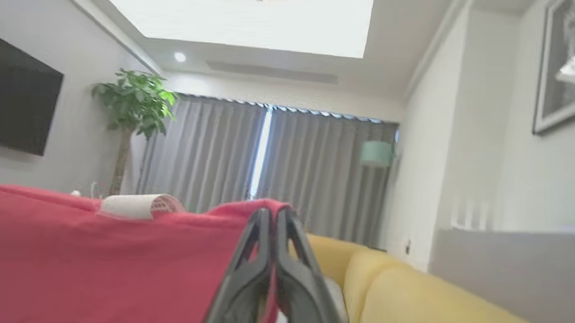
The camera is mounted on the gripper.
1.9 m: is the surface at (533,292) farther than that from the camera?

No

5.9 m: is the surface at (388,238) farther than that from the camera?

No

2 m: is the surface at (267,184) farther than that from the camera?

Yes

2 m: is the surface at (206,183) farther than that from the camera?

Yes

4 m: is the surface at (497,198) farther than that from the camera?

No

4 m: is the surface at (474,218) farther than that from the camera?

No

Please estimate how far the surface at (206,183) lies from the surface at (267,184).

0.75 m

